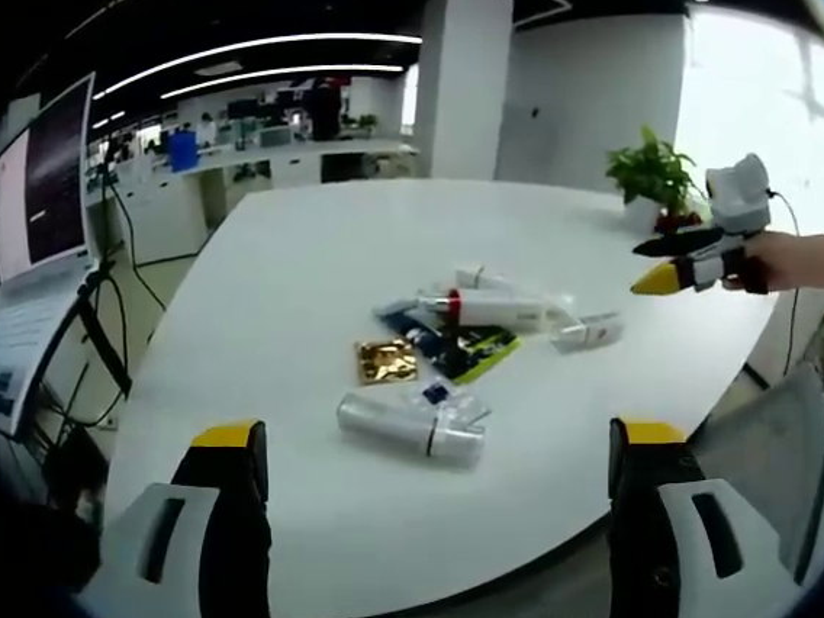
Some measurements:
> Is the claim 'the potted plant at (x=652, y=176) is nearer the camera than the gold foil packet at (x=385, y=363)' false?
yes
> If the gold foil packet at (x=385, y=363) is struck on the side facing toward the potted plant, which way does it get knocked from the camera's view, right or left?
left
> Which of the potted plant or the gold foil packet at (x=385, y=363) would a wiper moving downward from the image's top border reach sooner?
the potted plant
> Would shoving the potted plant leftward bring it closer to the middle of the picture?
yes
> If a scanner read this picture from top to bottom, which of the potted plant or the gold foil packet at (x=385, y=363) would get scanned last?
the gold foil packet
